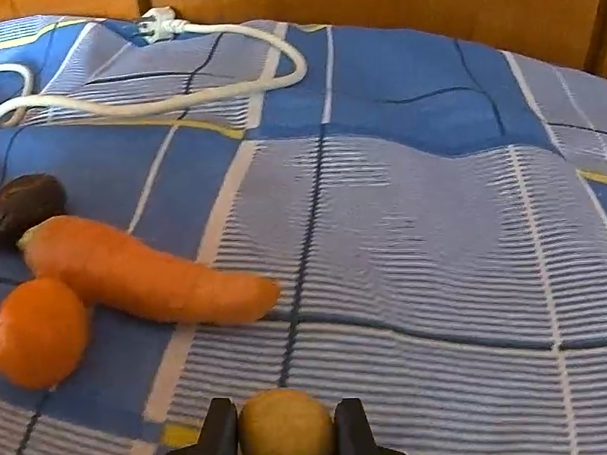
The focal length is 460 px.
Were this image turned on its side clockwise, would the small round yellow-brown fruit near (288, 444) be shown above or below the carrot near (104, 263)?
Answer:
Below.
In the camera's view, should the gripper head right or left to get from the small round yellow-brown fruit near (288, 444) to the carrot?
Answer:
Left.
